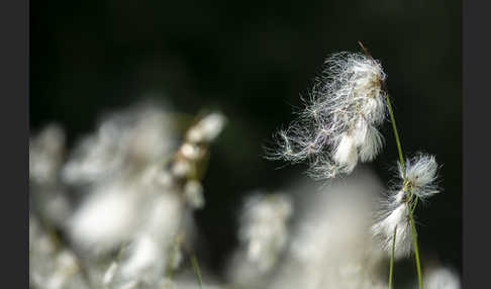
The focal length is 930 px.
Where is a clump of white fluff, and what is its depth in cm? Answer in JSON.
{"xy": [337, 118], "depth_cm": 31.8}
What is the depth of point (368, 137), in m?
0.31
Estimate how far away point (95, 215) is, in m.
0.41
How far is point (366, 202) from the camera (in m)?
0.40
